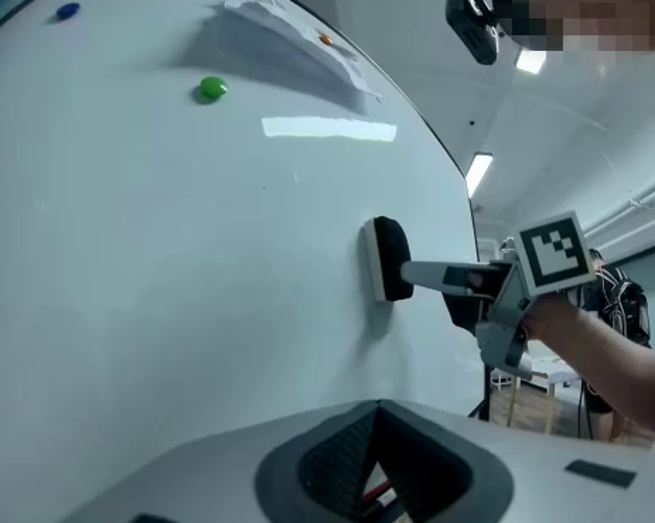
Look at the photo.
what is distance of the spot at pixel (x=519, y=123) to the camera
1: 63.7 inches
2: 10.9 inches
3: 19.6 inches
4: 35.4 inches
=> 1: 63.7 inches
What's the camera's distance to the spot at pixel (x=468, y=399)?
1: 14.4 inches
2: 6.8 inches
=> 1: 14.4 inches
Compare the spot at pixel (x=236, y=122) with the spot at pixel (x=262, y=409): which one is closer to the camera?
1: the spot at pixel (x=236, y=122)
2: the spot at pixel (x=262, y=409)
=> 2: the spot at pixel (x=262, y=409)
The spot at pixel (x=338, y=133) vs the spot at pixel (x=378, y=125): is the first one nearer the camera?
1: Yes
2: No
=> 1: Yes
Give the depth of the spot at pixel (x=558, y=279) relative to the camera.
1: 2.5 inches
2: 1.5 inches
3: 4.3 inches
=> 3: 4.3 inches
